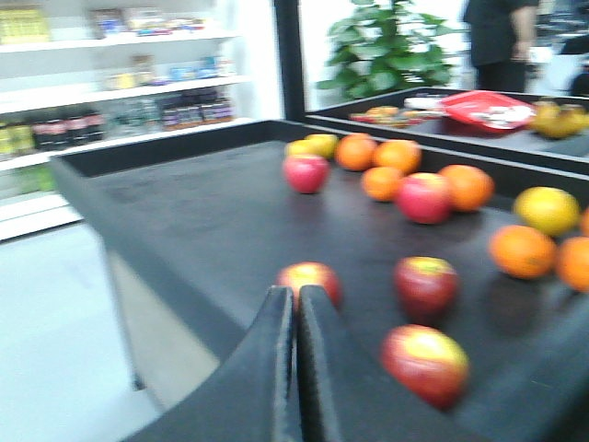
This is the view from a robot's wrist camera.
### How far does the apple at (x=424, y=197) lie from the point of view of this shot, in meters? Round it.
0.82 m.

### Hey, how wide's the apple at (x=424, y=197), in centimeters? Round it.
9 cm.

